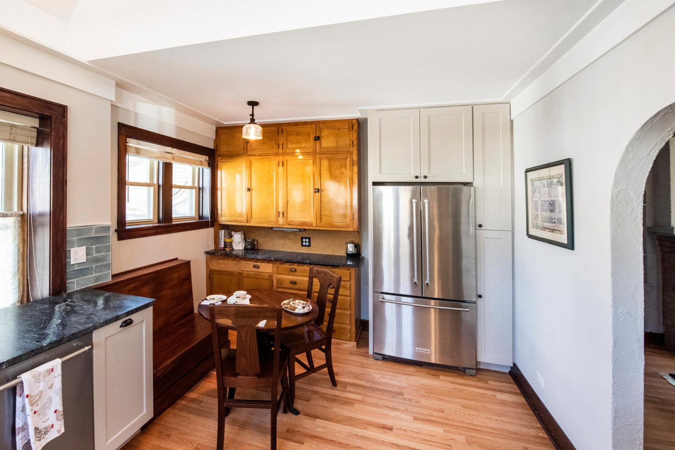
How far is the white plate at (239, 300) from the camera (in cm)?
222.7
